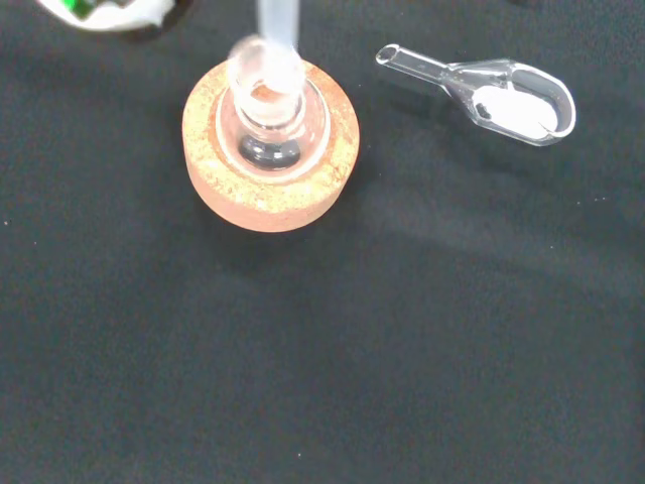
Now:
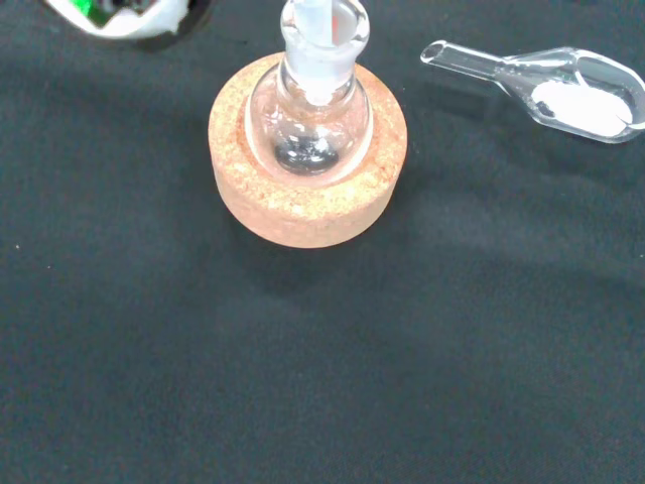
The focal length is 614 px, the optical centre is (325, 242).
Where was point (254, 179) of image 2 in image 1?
[223, 175]
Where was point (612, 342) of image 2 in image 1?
[519, 320]
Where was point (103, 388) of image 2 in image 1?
[87, 351]
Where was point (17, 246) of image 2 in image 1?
[6, 223]
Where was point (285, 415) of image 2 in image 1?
[244, 377]
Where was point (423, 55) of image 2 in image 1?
[379, 57]
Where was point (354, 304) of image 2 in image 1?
[306, 282]
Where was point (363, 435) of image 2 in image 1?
[309, 394]
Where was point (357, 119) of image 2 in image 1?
[315, 123]
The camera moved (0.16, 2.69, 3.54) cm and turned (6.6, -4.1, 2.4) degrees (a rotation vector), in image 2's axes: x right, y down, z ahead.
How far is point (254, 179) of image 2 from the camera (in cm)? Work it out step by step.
Match in image 1: (223, 175)
Lens distortion: small
Without the rotation = (223, 175) rotated by (-6.6, 4.1, -2.4) degrees = (267, 250)
Shift in y = 250 − 179 = 71 px
Pixels from centre = 250 − 242 = 8 px
Depth = (focal length × move down − pixels from centre × move ahead) / shift = (614 × 2.69 − 8 × 3.54) / 71 = (1651.66 − 28.32) / 71 = 1623.34 / 71 = 22.9 cm
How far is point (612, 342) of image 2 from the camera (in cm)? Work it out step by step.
Match in image 1: (519, 320)
Lens distortion: small
Without the rotation = (519, 320) rotated by (-6.6, 4.1, -2.4) degrees = (578, 387)
Shift in y = 387 − 342 = 45 px
Pixels from centre = 387 − 242 = 145 px
Depth = (focal length × move down − pixels from centre × move ahead) / shift = (614 × 2.69 − 145 × 3.54) / 45 = (1651.66 − 513.3) / 45 = 1138.36 / 45 = 25.3 cm
